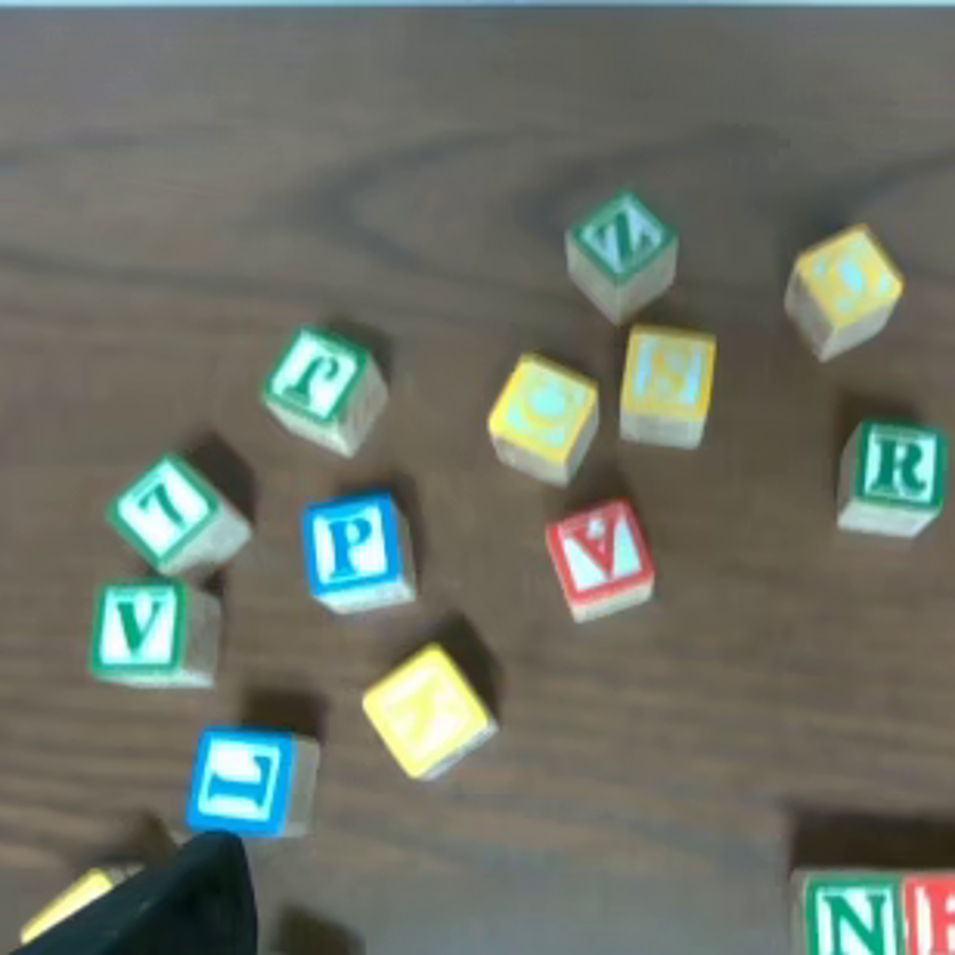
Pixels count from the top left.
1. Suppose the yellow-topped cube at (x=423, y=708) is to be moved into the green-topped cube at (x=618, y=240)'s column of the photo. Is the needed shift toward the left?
no
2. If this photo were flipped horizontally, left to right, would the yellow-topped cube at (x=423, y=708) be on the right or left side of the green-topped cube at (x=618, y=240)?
right
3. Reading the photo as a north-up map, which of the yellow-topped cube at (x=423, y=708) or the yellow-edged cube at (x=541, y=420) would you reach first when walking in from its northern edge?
the yellow-edged cube
